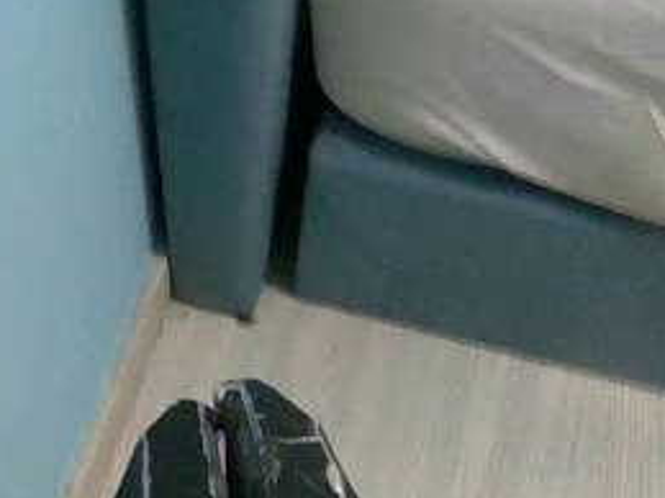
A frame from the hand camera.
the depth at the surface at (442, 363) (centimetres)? About 95.1 centimetres
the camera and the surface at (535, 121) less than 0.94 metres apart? Yes
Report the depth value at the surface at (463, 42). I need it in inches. About 28.1 inches
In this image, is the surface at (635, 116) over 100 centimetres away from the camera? No
